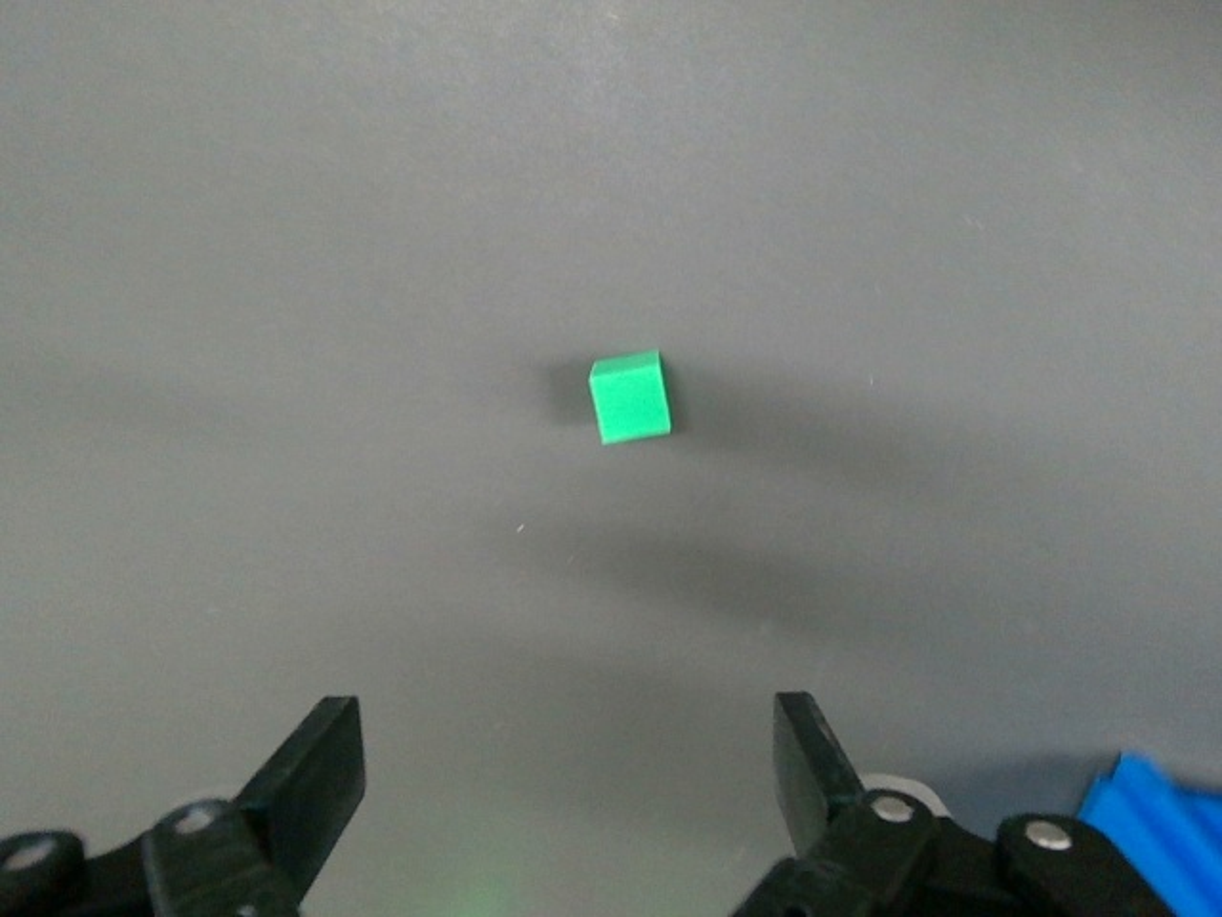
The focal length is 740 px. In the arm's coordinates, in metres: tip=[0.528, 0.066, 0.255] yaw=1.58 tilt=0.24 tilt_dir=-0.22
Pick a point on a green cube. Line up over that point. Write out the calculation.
Green cube: pixel (625, 383)
Going straight down, the gripper lands at: (623, 429)
Error right in the picture ~ 0.003 m
Error up in the picture ~ 0.033 m
Picture right, in the arm's axes = (cos(yaw), sin(yaw)) = (cos(1.58), sin(1.58)) = (-0.009, 1.000)
Picture up, in the arm's axes = (-sin(yaw), cos(yaw)) = (-1.000, -0.009)
Move = error right * picture right + error up * picture up = 0.003 * (-0.009, 1.000) + 0.033 * (-1.000, -0.009) = (-0.033, 0.003) m
New position = tip + move = (0.528, 0.066) + (-0.033, 0.003) = (0.495, 0.069) m
Distance to move = sqrt((-0.033)**2 + 0.003**2) = 0.033 m
Lined up before moving (within 0.02 m)? 0.033 >= 0.02, so no
